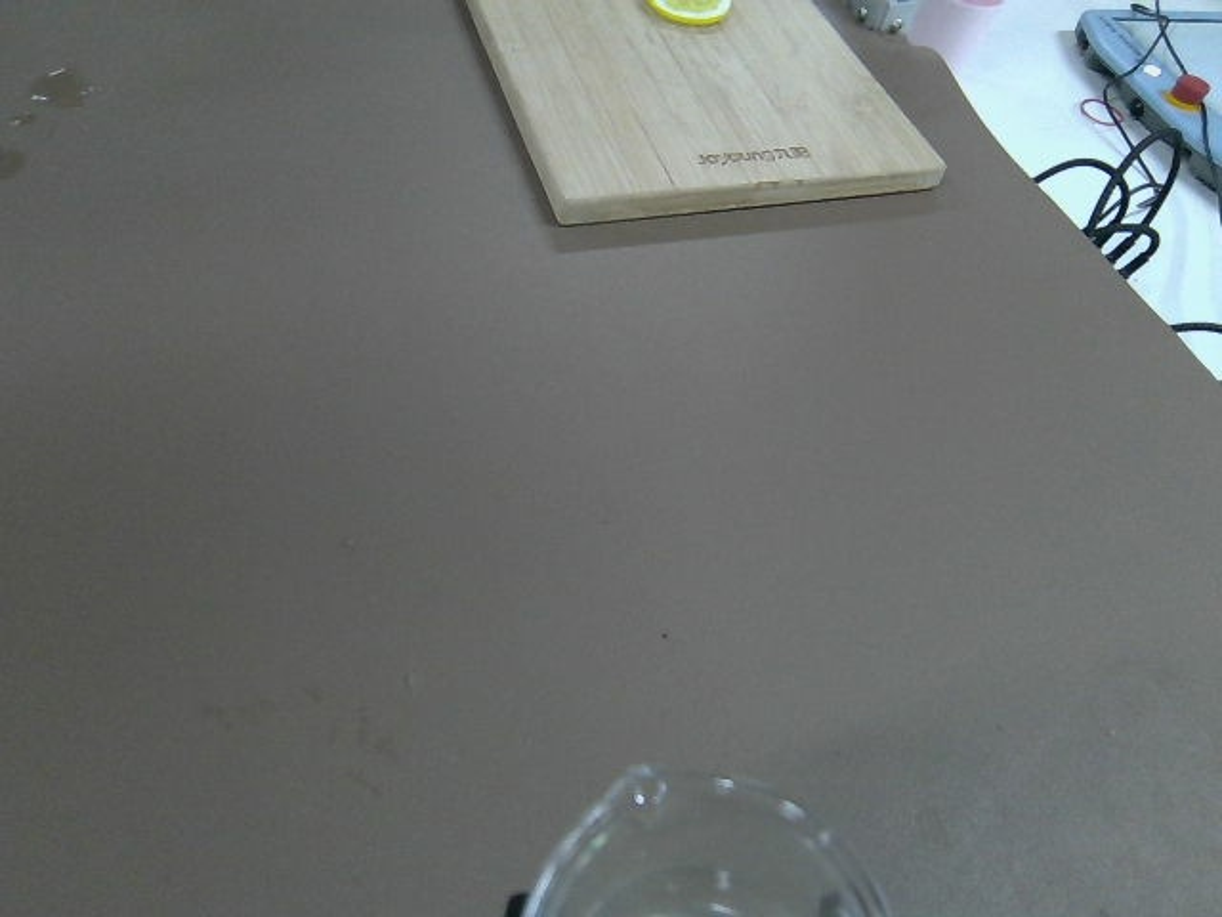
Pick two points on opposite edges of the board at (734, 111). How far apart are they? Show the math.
Actual size ≈ 23.9 cm
Endpoints: (512, 111), (900, 111)
Apparent size = 900 − 512 = 388 px
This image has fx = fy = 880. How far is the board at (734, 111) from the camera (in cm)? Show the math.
Distance from the camera = focal length × actual size / apparent size = 880 × 23.9 / 388 = 54.2 cm
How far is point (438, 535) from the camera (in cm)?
34.4
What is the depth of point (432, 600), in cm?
32.8
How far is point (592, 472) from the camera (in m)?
0.373
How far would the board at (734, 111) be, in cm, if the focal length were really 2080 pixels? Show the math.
Distance from the camera = focal length × actual size / apparent size = 2080 × 23.9 / 388 = 128.1 cm
